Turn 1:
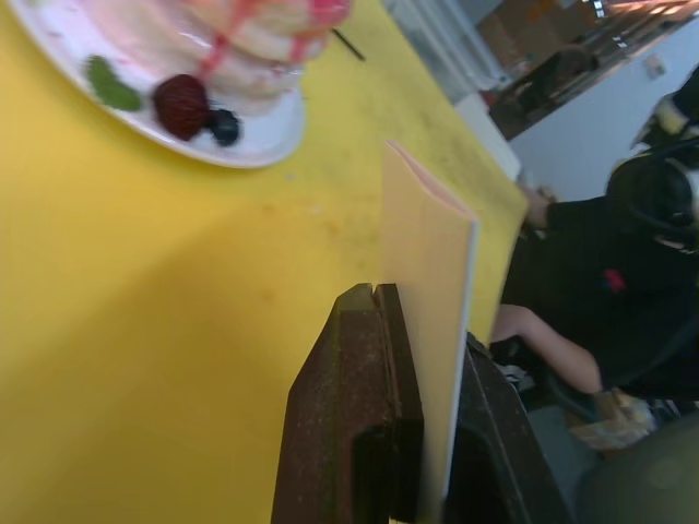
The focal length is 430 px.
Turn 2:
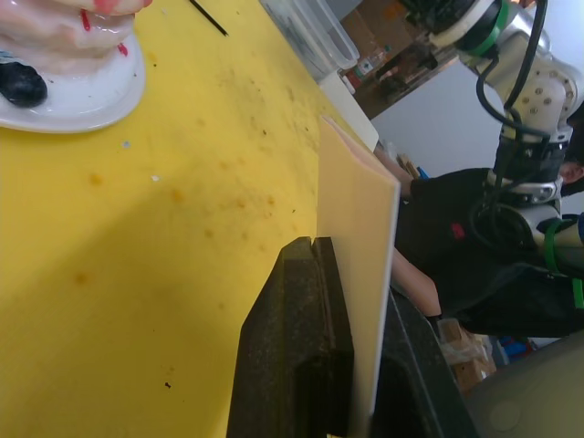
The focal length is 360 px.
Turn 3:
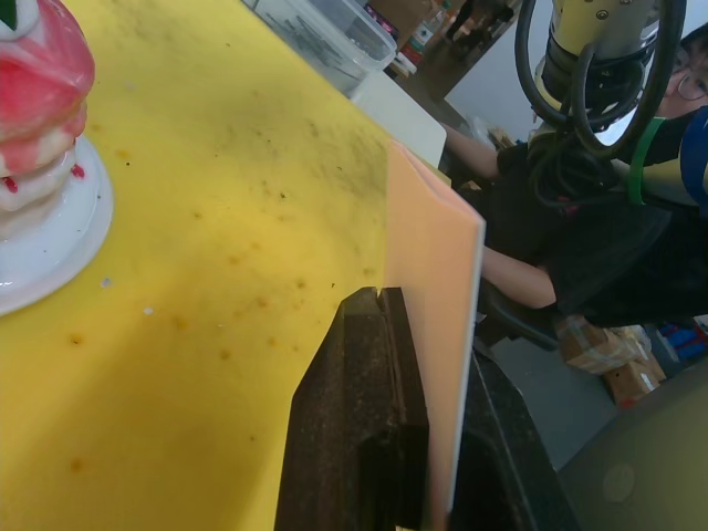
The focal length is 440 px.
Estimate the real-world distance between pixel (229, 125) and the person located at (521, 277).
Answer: Just about 76.9 centimeters.
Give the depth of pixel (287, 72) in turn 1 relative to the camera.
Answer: It's about 15.6 centimeters away.
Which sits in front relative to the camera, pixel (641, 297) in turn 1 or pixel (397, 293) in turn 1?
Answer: That's pixel (397, 293) in turn 1.
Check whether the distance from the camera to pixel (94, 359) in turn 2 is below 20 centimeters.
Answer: yes
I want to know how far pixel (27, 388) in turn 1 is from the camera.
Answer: 8.6 centimeters from the camera.
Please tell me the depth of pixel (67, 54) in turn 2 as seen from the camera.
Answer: 11.8 centimeters.
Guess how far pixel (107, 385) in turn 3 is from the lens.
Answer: Looks like 13.2 centimeters.
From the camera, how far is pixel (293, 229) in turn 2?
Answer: 21.5 centimeters or so.
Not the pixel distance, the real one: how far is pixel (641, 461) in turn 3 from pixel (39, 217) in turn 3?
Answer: roughly 24.5 centimeters
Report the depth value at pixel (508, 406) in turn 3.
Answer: 6.4 centimeters, roughly.
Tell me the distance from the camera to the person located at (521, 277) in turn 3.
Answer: 89.4 centimeters from the camera.
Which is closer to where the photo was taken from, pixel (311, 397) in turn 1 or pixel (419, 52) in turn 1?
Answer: Pixel (311, 397) in turn 1 is the nearer one.
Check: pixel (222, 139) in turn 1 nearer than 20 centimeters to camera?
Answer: yes
